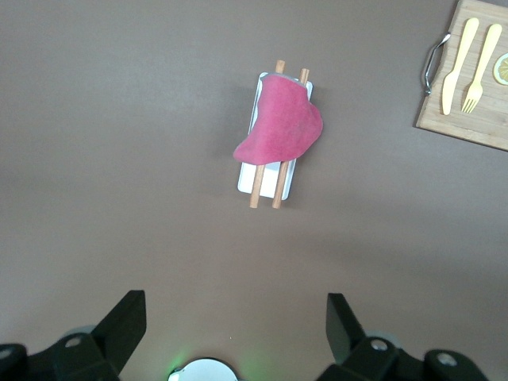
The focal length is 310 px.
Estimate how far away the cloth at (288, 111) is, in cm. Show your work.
Actual size ≈ 13.7 cm
Edges: (269, 163), (299, 83)
Apparent size = sqrt((299 - 269)^2 + (163 - 83)^2) = 85 px
Depth = focal length * actual size / apparent size = 310 * 13.7 / 85 = 50.0 cm
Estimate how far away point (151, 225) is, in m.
0.670
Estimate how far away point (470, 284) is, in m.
0.670
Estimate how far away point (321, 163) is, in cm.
63.5
